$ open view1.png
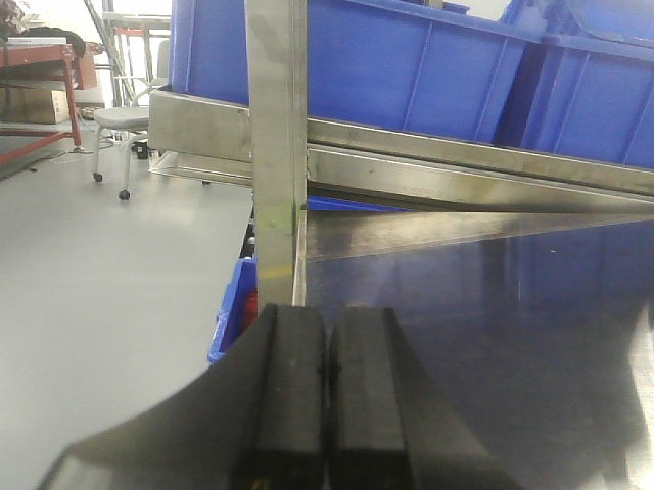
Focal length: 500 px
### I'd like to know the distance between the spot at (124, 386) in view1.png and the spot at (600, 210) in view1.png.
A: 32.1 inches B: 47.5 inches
B

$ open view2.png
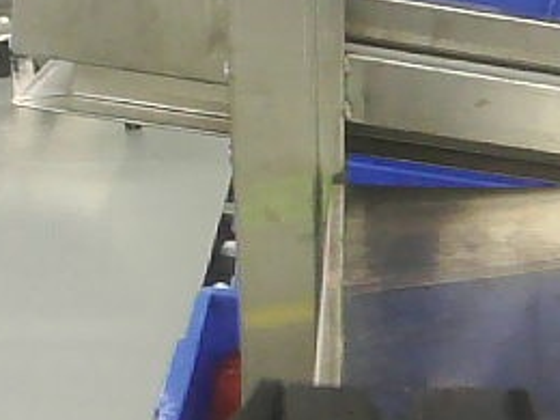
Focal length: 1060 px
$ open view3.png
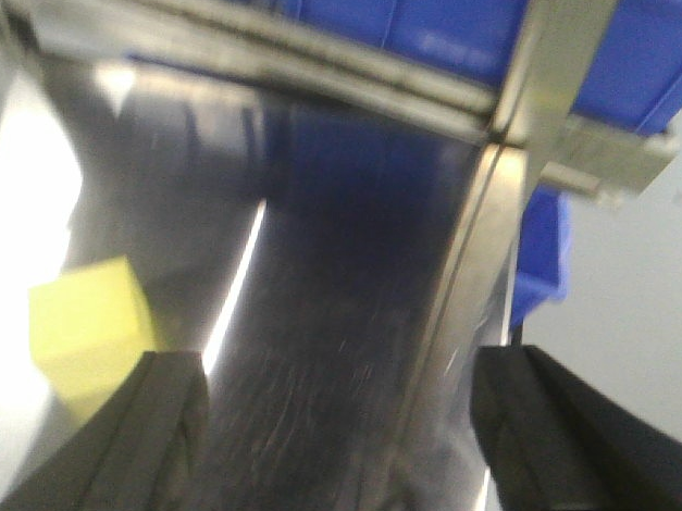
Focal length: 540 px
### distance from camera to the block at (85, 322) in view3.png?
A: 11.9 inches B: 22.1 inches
A

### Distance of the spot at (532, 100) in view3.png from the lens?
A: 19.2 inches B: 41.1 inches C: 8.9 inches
A

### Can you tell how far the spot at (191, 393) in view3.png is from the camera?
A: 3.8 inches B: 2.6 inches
A

